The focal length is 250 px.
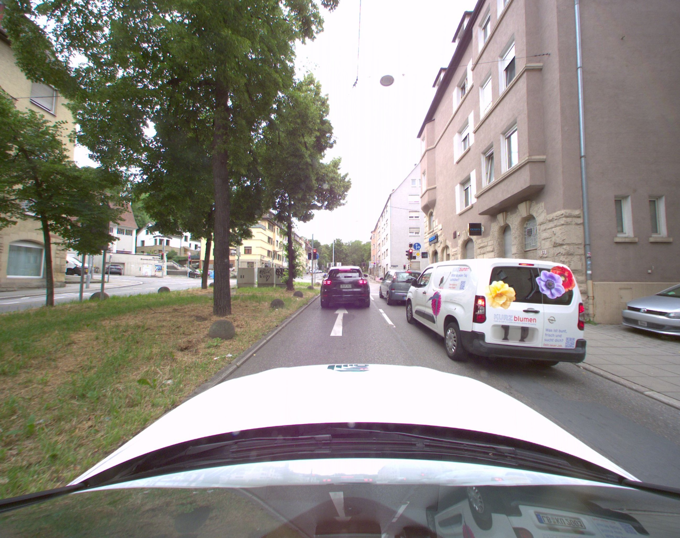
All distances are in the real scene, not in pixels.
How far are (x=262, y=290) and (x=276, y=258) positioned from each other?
49.6 metres

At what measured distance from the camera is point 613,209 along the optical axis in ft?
25.5

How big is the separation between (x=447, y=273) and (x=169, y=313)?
22.8 feet

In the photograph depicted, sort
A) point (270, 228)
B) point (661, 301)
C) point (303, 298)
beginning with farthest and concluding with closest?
point (270, 228), point (303, 298), point (661, 301)

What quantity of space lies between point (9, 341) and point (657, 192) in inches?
621

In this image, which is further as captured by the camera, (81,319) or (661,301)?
(661,301)

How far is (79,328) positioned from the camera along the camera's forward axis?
4.97 metres

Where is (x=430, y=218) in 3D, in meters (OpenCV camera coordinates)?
(7.28, -4.05, 21.56)

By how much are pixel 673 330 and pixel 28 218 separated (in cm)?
1561

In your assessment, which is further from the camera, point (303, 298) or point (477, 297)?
point (303, 298)

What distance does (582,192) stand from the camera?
25.6 feet

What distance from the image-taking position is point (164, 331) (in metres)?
5.23

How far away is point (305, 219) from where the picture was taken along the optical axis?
52.4 feet

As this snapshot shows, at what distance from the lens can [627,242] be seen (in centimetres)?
771

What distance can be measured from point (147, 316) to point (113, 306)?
250cm

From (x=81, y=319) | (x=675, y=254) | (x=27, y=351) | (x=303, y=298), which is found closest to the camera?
(x=27, y=351)

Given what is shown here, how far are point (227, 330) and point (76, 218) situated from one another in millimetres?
5682

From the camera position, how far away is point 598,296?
296 inches

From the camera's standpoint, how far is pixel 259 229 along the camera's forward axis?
51840 millimetres

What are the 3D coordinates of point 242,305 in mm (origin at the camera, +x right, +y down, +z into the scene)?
(-3436, 1273, 8542)

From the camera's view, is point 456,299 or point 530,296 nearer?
point 530,296

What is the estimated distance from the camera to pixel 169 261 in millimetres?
50381

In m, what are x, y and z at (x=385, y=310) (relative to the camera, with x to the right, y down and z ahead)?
(1.52, 1.58, 9.50)
